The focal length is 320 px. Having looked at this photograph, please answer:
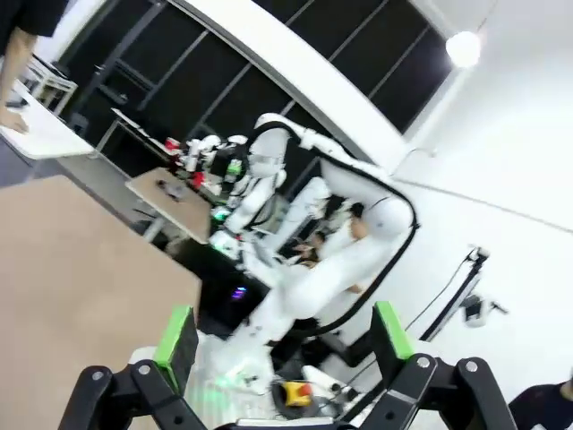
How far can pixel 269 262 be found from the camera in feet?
8.128

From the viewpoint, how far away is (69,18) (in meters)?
3.701

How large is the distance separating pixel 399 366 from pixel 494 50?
6239 mm

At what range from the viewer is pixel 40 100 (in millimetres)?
3177

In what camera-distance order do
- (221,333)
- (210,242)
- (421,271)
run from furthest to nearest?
(421,271) → (221,333) → (210,242)

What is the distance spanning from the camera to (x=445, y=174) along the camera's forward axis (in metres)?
3.857

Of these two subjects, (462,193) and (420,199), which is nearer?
(462,193)

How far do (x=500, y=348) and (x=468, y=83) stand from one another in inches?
173.02

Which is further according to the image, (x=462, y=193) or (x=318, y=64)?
(x=318, y=64)

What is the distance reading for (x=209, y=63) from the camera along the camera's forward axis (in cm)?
454.2

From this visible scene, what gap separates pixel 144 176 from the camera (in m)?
2.081

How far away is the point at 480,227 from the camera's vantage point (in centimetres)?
286.7

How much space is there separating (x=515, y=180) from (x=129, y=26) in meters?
5.897

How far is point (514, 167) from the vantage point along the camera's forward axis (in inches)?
111.66

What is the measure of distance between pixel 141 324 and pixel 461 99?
5434 mm

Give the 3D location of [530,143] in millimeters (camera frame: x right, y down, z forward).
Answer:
(2707, -850, 2768)

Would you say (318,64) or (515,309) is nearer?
(515,309)

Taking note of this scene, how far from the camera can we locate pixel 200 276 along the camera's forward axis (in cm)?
209.0

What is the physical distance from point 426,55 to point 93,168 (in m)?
5.591

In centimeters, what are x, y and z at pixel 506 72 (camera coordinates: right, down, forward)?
(333.2, -223.8, 369.0)

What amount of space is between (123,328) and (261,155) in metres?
0.553

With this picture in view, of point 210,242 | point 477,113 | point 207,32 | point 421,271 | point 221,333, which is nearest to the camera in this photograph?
point 210,242

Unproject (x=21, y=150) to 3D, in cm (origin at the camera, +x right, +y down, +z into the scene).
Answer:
(-86.7, -23.4, 79.7)
